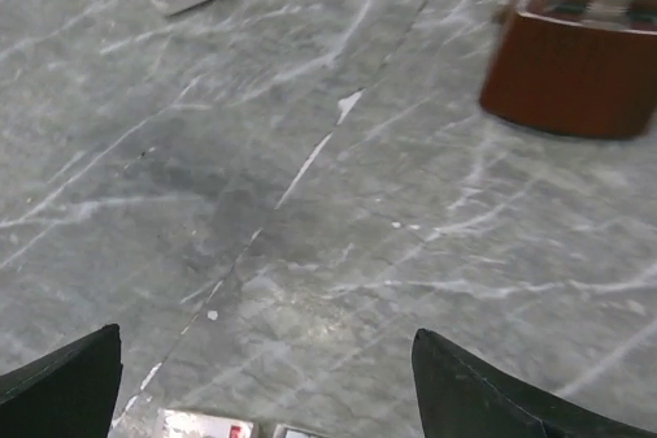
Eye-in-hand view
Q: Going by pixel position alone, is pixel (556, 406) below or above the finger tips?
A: Below
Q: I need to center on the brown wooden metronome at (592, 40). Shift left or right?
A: right
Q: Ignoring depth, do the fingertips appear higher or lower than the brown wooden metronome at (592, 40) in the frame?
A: Lower
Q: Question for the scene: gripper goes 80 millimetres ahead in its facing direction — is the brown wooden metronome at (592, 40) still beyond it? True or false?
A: True
